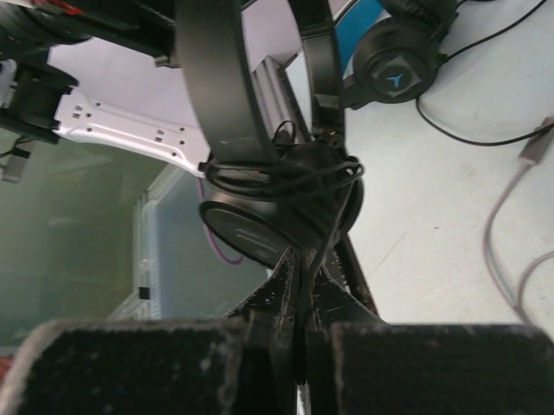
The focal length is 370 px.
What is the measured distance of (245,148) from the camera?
0.150m

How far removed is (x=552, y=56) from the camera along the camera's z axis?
1.148 ft

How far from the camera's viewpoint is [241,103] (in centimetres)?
13.7

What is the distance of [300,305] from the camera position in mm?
86

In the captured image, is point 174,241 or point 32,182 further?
point 32,182

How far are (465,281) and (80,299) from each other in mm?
1784

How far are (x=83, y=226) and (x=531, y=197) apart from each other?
4.998ft

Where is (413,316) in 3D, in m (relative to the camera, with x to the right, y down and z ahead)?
(0.147, 0.117, 0.391)

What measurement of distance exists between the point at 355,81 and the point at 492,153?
0.178 metres

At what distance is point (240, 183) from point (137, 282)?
2.815 feet

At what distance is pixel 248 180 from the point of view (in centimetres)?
16.3

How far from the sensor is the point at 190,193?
0.857 meters

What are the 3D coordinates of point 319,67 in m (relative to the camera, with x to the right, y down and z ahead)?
(0.029, -0.095, 0.251)

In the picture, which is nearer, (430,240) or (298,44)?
(430,240)

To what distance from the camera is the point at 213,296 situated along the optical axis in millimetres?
682

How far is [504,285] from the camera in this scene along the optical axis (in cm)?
33.2

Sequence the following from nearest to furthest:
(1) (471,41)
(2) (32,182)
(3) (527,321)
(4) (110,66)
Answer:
(3) (527,321) < (1) (471,41) < (4) (110,66) < (2) (32,182)

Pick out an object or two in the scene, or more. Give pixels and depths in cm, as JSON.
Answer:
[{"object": "ear cups", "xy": [270, 226], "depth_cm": 17.0}, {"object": "blue-banded headphones", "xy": [391, 63], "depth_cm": 40.2}, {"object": "USB plug", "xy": [538, 150], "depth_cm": 33.6}]
